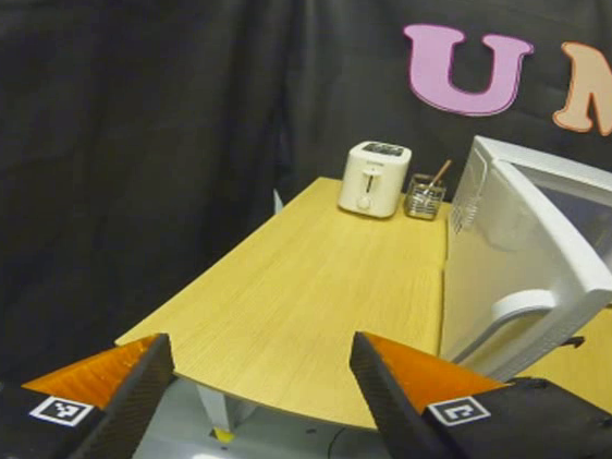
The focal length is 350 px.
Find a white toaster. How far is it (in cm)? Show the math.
Pixel: (375, 179)
Edge pixels: (344, 172), (403, 186)
Apparent span = sqrt((403 - 344)^2 + (186 - 172)^2) = 61 px
True span ≈ 12.5 cm
Distance = focal length * true span / apparent span = 350 * 12.5 / 61 = 71.7 cm
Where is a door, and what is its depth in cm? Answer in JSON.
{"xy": [510, 270], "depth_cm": 26.2}
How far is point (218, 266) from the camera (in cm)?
50.2
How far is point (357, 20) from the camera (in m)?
0.733
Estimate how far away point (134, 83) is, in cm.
48.3
